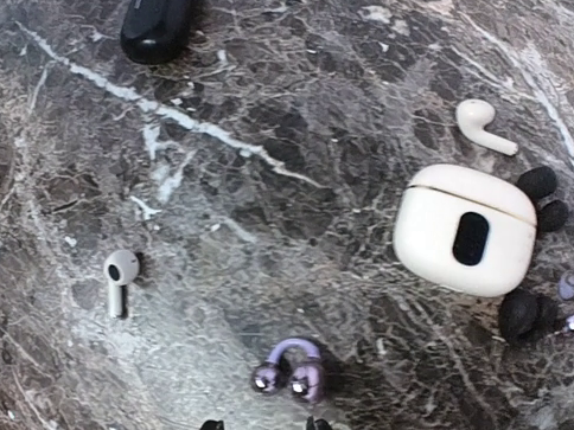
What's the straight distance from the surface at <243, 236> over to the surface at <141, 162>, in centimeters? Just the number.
6.5

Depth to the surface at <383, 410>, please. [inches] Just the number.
5.6

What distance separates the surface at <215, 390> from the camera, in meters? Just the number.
0.154

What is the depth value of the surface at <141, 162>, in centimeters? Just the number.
18.8

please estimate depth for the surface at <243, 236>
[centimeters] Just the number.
16.9

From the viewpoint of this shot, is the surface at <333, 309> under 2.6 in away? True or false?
False

